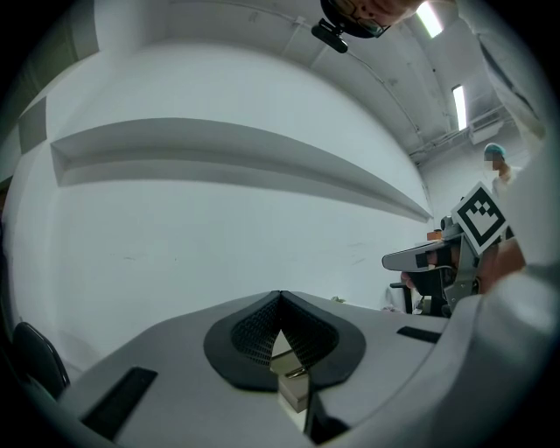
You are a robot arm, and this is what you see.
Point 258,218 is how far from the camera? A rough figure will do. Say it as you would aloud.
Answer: Fifty centimetres
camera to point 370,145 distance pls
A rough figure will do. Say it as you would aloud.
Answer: Eighty-two centimetres
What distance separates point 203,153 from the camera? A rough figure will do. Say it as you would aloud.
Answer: Forty-six centimetres
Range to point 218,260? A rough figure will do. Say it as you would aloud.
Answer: Forty-one centimetres
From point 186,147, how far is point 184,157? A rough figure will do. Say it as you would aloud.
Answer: Four centimetres
